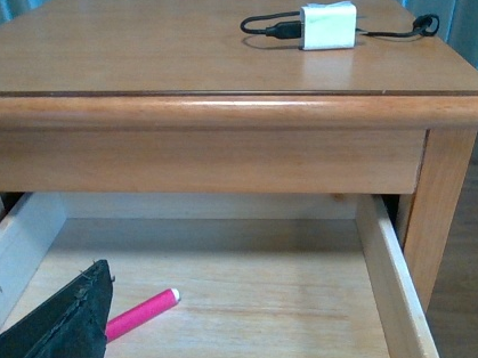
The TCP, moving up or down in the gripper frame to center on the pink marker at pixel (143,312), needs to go 9.4 in down.
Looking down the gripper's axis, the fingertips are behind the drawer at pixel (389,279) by 7.8 in.
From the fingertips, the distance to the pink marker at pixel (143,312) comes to 13.2 in.
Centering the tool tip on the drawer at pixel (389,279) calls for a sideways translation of 4.0 in right.
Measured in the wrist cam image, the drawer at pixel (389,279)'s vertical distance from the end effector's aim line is 7.5 in down.
